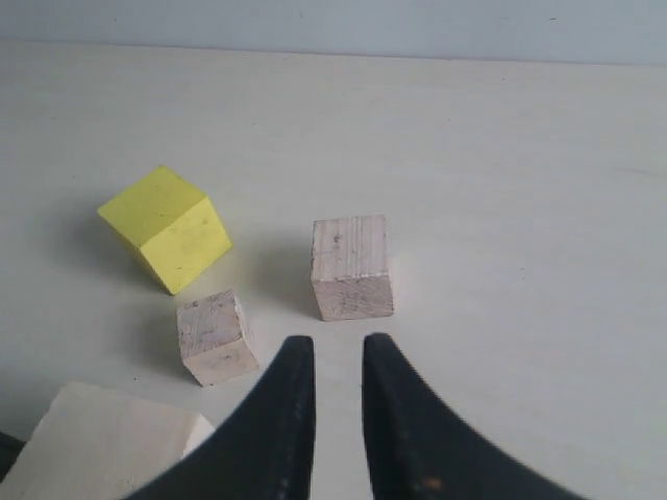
Query: Is the end effector positioned to the right of the yellow cube @ <163, 218>?
Result: yes
Query: Does the claw lie to the right of the large pale wooden cube @ <350, 270> here?
Result: no
Query: Would advancing the gripper 9 cm along its pointing direction leave the fingertips short of the point level with the large pale wooden cube @ <350, 270>?
Result: yes
Query: Down or up: in the picture, where is the yellow cube @ <163, 218> compared with the small tan wooden cube @ <214, 333>?
Result: up
Query: Should the small tan wooden cube @ <214, 333> be slid right or left to be centred horizontally, assuming the camera doesn't move?
Result: right
Query: Advancing 60 cm: do the gripper fingertips pass the yellow cube @ <163, 218>?
Result: yes
